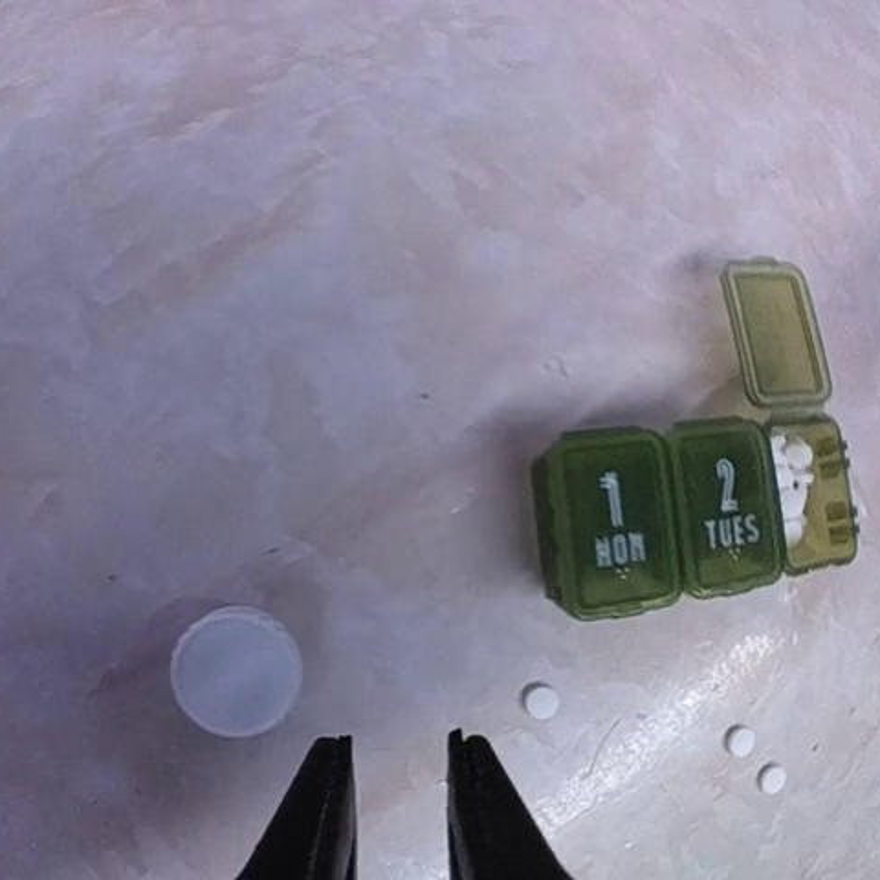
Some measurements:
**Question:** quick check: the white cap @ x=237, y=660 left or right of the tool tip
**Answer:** Left

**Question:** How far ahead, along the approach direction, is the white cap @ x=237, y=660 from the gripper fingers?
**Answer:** ~3.7 cm

